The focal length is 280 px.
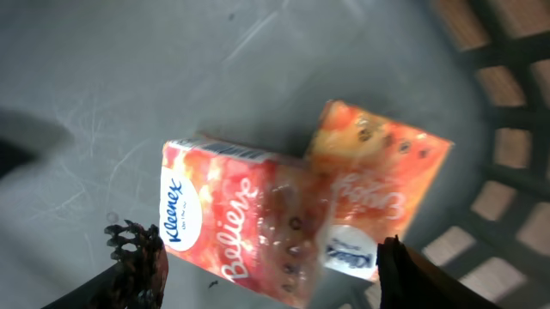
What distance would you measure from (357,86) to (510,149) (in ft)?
0.23

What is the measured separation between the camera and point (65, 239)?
0.503ft

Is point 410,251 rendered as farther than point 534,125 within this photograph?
No

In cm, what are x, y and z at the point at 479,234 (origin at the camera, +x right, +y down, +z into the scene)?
(8.8, 3.5, 12.0)

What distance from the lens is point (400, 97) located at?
131 millimetres

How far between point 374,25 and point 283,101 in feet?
0.17

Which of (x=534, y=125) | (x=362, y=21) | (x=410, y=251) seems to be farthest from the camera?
(x=362, y=21)

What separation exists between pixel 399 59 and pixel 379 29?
16 millimetres

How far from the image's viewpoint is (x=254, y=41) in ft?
0.41

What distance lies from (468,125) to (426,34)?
0.04 metres

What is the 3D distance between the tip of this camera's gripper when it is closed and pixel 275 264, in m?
0.008

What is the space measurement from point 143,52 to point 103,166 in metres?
0.06

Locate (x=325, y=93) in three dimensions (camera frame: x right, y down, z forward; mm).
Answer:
(23, -29, 132)

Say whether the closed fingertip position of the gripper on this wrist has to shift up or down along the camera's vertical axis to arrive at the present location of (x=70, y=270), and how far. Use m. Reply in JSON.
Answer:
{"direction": "down", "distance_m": 0.033}

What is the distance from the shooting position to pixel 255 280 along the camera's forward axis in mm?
105

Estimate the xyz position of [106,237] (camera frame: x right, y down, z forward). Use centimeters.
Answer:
(-9.4, 4.6, 15.3)

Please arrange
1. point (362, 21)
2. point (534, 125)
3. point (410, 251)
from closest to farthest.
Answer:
point (410, 251)
point (534, 125)
point (362, 21)

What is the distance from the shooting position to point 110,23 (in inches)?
4.90

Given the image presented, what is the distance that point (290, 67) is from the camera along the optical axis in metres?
0.13

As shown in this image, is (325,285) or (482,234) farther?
(325,285)

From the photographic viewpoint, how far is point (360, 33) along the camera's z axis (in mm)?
124

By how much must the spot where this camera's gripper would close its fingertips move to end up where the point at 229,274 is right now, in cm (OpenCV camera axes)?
(-1.7, 1.3, 1.3)

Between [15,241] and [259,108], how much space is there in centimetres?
15.4

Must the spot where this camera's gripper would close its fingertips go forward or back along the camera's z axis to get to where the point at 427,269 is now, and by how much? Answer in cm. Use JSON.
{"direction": "back", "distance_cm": 2.4}

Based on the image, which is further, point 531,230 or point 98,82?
point 98,82

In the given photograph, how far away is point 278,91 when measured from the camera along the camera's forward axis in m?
0.13

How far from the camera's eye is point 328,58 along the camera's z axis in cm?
12.8
